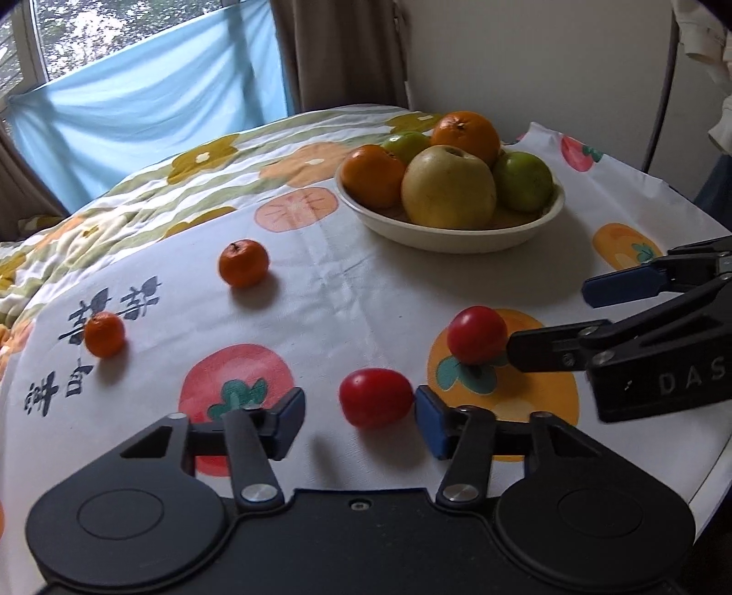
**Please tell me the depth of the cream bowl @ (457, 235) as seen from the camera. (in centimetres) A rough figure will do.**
21 centimetres

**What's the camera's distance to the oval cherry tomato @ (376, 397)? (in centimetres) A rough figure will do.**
15 centimetres

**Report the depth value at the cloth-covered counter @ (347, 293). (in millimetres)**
231 millimetres

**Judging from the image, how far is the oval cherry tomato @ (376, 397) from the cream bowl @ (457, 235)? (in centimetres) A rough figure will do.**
12 centimetres

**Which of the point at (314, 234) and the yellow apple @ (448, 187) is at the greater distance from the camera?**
The point at (314, 234)

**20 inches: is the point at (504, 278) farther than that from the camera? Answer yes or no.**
No

